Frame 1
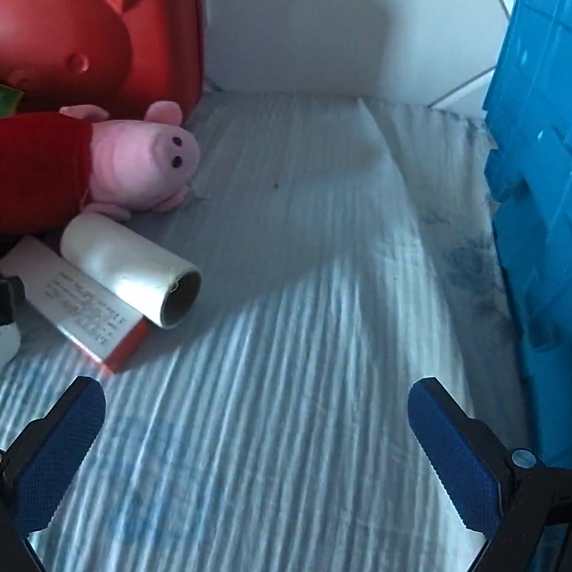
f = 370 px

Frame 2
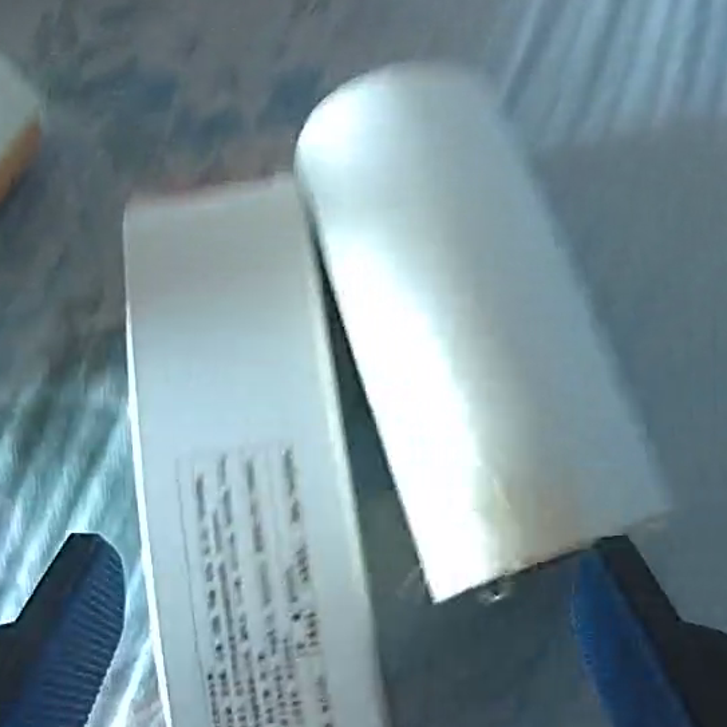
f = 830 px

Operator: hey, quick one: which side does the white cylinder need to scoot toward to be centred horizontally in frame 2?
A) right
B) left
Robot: B) left
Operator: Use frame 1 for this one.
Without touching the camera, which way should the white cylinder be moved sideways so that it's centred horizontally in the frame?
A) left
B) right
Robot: B) right
